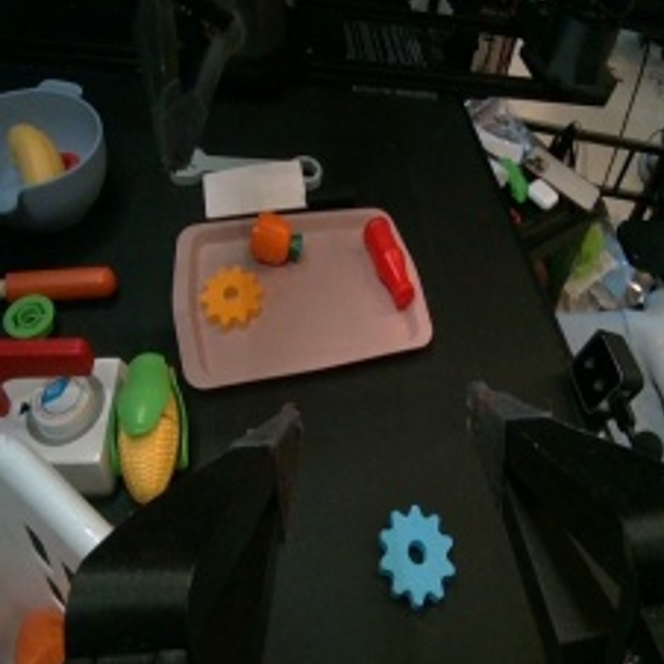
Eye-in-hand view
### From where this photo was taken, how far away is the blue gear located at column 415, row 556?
About 32.9cm

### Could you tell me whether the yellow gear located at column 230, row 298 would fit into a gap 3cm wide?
Nope

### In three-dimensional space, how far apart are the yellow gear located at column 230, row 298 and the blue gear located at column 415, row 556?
About 24.0cm

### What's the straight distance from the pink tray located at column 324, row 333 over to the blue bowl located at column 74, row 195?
About 24.8cm

